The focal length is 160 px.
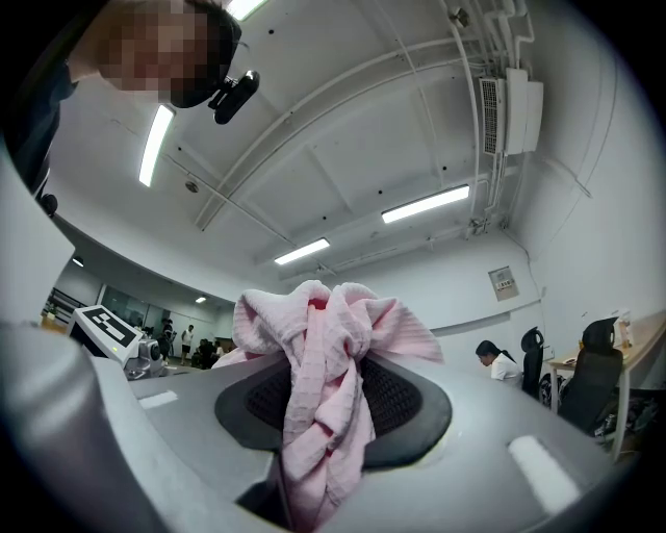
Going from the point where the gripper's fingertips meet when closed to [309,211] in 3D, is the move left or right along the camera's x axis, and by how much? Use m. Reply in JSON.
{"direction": "left", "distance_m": 0.413}

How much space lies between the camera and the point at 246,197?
229.6cm

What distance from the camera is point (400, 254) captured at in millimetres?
3180

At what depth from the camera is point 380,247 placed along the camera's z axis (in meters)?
3.044

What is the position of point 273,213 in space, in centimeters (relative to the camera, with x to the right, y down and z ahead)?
(-109.7, -104.5, 267.4)

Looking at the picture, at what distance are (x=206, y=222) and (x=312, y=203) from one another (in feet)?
7.292

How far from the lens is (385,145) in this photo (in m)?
1.639

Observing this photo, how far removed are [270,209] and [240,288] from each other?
1.968m

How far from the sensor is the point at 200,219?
255.5 cm

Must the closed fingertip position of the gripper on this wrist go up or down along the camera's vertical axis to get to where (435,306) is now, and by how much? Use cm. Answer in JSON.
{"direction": "down", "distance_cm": 57.4}

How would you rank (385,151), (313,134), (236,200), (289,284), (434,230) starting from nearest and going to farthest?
(313,134) → (385,151) → (236,200) → (434,230) → (289,284)

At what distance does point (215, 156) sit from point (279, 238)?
1.944m

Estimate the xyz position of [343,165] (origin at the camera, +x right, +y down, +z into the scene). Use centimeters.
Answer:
(14.5, -145.7, 191.6)

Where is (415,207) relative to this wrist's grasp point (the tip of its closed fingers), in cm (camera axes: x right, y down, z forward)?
(104.5, -85.4, 166.6)

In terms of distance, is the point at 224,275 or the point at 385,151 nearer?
the point at 385,151

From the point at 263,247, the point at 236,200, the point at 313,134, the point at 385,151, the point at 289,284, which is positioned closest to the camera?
the point at 313,134

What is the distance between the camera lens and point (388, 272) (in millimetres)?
3189

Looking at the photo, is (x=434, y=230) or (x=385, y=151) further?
(x=434, y=230)

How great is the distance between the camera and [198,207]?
7.824ft

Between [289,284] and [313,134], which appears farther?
[289,284]

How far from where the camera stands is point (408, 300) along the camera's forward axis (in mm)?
2780

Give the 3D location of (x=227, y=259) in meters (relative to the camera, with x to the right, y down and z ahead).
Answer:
(-2.425, -0.262, 3.203)

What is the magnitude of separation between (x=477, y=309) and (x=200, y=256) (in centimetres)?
525.1

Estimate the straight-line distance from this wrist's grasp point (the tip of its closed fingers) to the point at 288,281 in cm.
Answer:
453.1

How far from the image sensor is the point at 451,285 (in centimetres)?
242.3

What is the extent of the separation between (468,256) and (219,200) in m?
4.617

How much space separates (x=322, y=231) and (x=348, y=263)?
107.0cm
